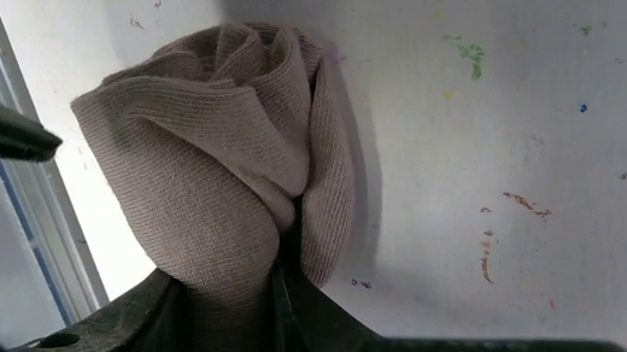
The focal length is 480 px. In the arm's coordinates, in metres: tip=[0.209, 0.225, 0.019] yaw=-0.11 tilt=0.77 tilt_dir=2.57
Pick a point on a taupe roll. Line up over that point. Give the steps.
Taupe roll: at (218, 147)
Spot straight below the gripper: (257, 234)
Error right in the image ≈ 0.019 m, ignoring height (the point only appears left of the landing spot because of the viewpoint)
Error up in the image ≈ 0.050 m
Image right, in the arm's axes = (cos(yaw), sin(yaw)) = (cos(-0.11), sin(-0.11)) = (0.994, -0.110)
Image up, in the arm's axes = (-sin(yaw), cos(yaw)) = (0.110, 0.994)
Move = error right · image right + error up · image up = 0.019 · (0.994, -0.110) + 0.050 · (0.110, 0.994) = (0.024, 0.048) m
Target = tip + move = (0.209, 0.225) + (0.024, 0.048) = (0.233, 0.273) m
Distance to move = √(0.024² + 0.048²) = 0.054 m
Already lined up (within 0.02 m)? 0.054 ≥ 0.02, so no
